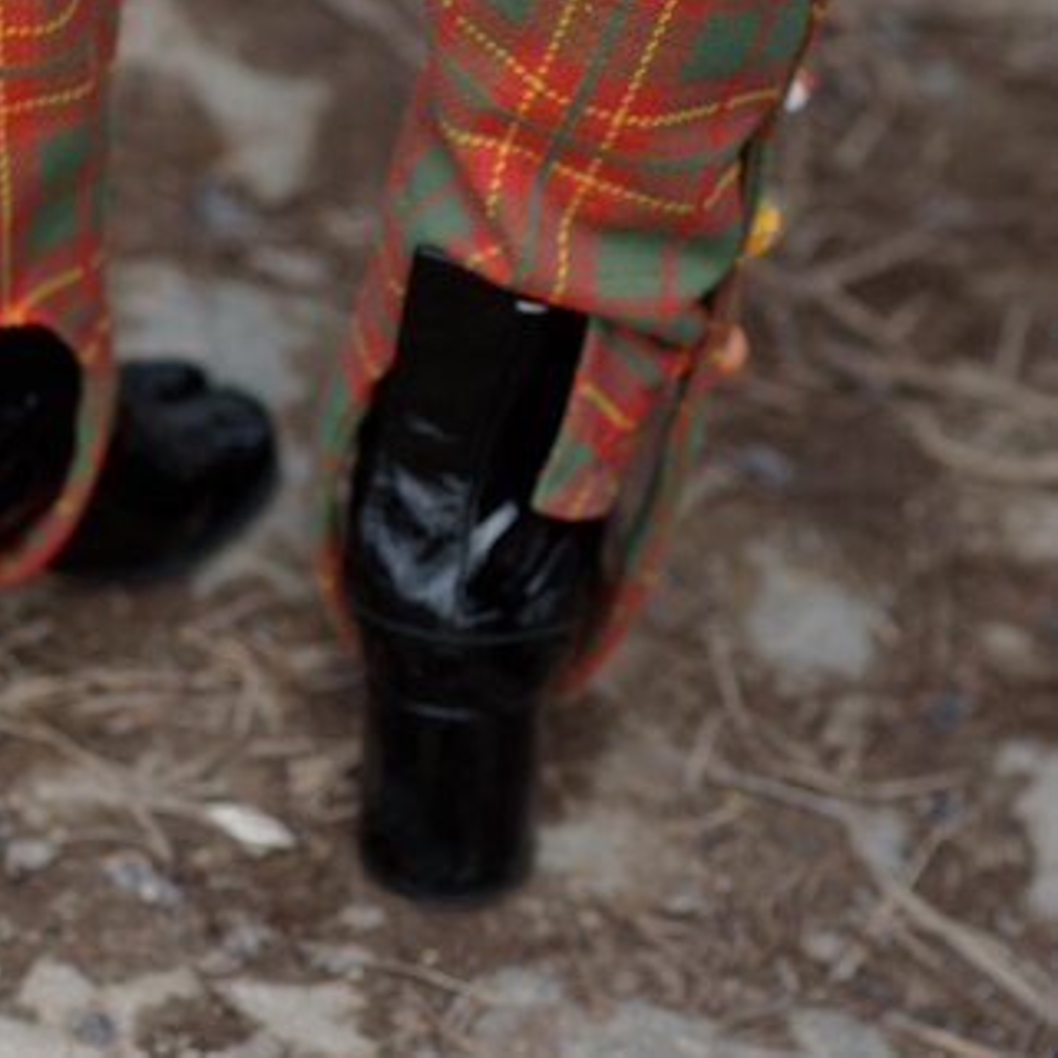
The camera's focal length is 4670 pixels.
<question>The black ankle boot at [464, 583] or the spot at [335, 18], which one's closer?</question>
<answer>The black ankle boot at [464, 583].</answer>
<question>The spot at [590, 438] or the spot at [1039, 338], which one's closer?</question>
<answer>The spot at [590, 438].</answer>
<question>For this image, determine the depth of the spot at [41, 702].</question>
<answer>1.60 metres.</answer>
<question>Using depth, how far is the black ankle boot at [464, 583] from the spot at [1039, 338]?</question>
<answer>0.49 metres.</answer>
